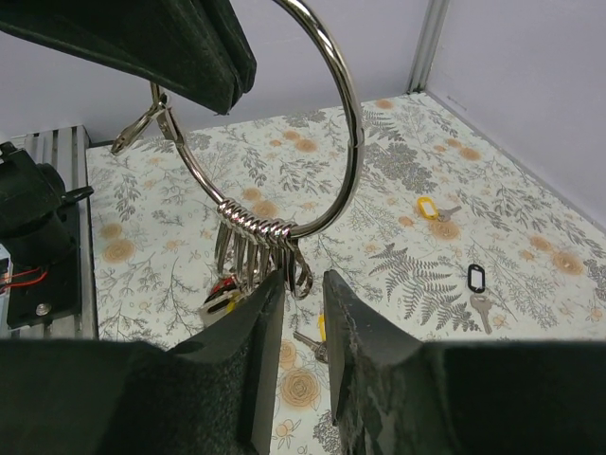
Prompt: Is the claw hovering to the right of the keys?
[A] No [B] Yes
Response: A

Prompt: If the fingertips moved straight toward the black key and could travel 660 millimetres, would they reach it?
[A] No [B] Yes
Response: B

